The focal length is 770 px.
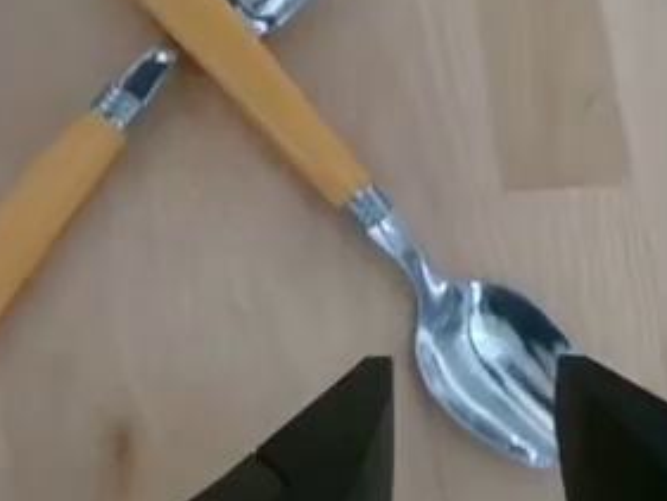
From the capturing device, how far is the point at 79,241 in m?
0.20

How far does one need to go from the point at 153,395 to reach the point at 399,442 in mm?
66

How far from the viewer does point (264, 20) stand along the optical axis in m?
0.21

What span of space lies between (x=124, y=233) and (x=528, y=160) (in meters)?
0.12

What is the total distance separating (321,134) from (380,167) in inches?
0.92

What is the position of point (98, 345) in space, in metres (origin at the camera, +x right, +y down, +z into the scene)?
(-0.057, 0.024, 0.196)

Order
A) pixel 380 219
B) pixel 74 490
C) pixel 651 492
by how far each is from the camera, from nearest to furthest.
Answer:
1. pixel 651 492
2. pixel 74 490
3. pixel 380 219

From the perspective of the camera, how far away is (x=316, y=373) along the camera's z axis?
206mm

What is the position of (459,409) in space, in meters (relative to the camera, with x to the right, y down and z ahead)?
(0.034, 0.042, 0.200)

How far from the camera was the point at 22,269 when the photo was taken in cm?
19.0

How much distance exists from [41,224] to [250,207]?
0.170 feet

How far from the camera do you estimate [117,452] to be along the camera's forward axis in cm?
19.2

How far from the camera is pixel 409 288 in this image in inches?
8.52

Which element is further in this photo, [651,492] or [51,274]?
[51,274]

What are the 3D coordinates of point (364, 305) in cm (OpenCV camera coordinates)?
(0.9, 1.5, 21.3)

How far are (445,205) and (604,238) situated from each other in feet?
0.18

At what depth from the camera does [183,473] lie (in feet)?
0.64

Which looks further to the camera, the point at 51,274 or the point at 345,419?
the point at 51,274

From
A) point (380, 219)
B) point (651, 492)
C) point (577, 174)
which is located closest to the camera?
point (651, 492)

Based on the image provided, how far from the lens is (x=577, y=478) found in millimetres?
91

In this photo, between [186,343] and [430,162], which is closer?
[186,343]

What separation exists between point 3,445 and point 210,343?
5.3cm

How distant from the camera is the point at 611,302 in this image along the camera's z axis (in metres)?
0.23
